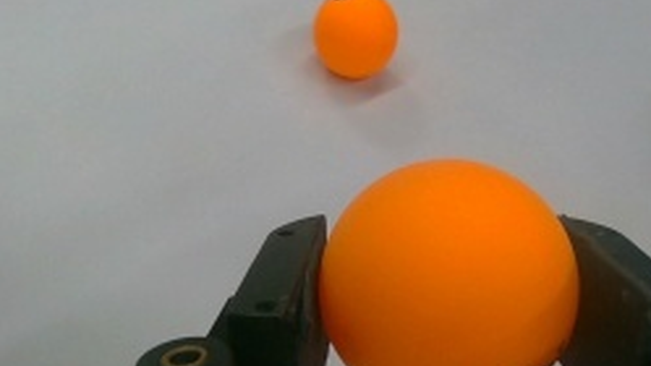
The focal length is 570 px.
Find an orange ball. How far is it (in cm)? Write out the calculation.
Position in the image: (356, 19)
Endpoints: (315, 32), (396, 32)
Span in pixels = 396 - 315 = 81 px
True span ≈ 3.7 cm
Depth = focal length * true span / span in pixels = 570 * 3.7 / 81 = 26.0 cm
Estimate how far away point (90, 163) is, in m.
0.230
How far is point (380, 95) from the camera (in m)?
0.277
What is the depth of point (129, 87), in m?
0.254
